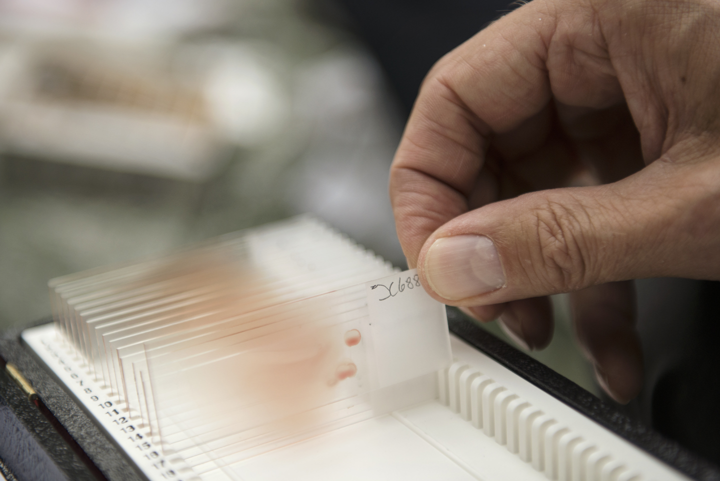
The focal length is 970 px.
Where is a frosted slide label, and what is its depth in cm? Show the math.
Pixel: (405, 330)
Edges: (396, 273), (413, 377)
Size in pixels = sqrt((413 - 396)**2 + (377 - 273)**2) = 105 px
Actual size ~ 2.3 cm
Depth = focal length * actual size / size in pixels = 970 * 2.3 / 105 = 21.2 cm
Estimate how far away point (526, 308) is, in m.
0.252
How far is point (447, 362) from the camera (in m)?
0.215
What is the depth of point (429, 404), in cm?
21.8
